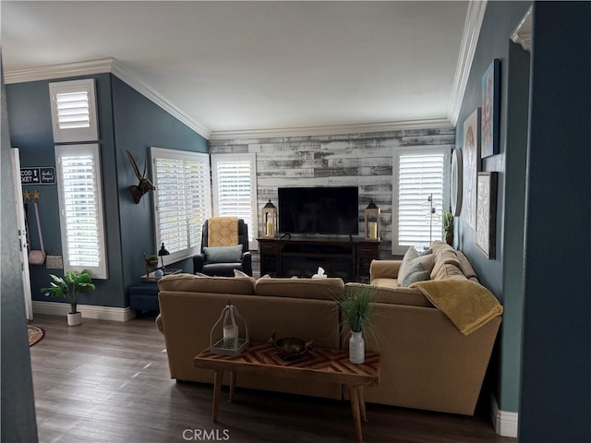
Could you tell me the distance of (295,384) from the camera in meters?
2.82

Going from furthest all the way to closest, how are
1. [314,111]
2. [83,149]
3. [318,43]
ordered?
[314,111] → [83,149] → [318,43]

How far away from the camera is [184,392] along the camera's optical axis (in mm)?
3016

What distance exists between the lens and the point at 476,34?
3.39 meters

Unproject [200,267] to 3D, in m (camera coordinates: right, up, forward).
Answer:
(-1.31, -0.63, 5.43)

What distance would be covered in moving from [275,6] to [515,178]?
2377 millimetres

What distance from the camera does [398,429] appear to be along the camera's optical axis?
2.53 m

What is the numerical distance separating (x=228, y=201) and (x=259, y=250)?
1.04m

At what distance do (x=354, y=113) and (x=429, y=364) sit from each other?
4.04 meters

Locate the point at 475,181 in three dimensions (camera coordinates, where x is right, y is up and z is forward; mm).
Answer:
(1477, 330, 3230)

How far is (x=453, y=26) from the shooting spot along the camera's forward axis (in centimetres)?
354

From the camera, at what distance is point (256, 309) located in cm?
283

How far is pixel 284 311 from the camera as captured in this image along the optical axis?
9.13 feet

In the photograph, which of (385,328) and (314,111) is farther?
(314,111)

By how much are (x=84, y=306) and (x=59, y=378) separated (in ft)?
5.61

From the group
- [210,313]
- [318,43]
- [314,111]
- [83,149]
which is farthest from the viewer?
[314,111]

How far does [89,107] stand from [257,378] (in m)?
3.60

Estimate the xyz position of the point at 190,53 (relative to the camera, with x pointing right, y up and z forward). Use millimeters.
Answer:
(-1113, 1789, 4172)

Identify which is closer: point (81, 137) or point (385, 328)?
point (385, 328)

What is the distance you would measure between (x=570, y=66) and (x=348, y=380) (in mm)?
1913

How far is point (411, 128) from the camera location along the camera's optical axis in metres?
5.94

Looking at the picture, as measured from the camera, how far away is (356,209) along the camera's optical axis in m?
5.99

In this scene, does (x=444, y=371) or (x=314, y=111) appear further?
(x=314, y=111)
